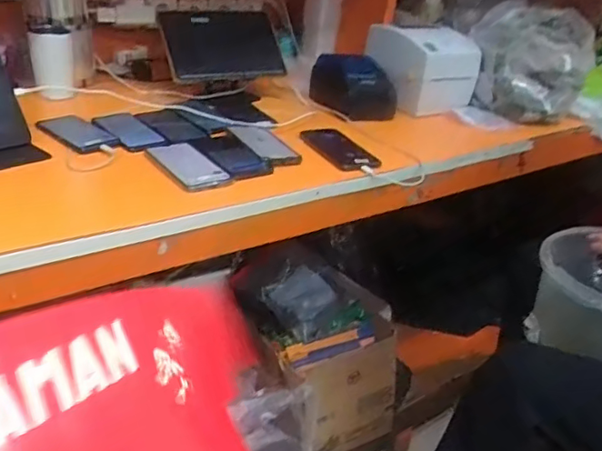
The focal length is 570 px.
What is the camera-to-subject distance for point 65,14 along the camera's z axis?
1.10 meters

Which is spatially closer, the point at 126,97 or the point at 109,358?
the point at 109,358

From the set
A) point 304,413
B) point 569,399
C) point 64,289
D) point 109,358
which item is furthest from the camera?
point 304,413

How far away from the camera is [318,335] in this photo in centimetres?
126.5

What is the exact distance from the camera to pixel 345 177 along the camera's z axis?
90.0 cm

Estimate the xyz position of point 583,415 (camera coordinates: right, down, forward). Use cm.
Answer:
(43.0, 29.0, 86.2)

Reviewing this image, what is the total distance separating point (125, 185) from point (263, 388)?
0.53m

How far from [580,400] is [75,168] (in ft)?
2.73

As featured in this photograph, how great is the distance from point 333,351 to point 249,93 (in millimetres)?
583

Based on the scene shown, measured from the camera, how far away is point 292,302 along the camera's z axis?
1.30 meters

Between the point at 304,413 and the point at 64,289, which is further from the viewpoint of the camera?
the point at 304,413

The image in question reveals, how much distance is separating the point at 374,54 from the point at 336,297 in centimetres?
57.4

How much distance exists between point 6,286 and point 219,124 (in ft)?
1.69

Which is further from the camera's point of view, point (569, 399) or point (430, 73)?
point (430, 73)

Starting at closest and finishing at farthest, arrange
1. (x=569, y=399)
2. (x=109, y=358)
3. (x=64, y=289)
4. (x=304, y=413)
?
(x=109, y=358) < (x=64, y=289) < (x=569, y=399) < (x=304, y=413)

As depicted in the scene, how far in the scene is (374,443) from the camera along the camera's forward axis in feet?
4.02

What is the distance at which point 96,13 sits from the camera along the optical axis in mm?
1251

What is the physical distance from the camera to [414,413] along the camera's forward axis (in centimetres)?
135.4

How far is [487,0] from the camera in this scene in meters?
1.68

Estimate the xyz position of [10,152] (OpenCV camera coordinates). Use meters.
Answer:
(-0.453, -0.114, 0.882)

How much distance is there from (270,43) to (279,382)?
0.72m

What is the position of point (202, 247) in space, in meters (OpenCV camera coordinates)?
(-0.135, 0.031, 0.776)

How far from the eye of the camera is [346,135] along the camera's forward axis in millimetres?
1072
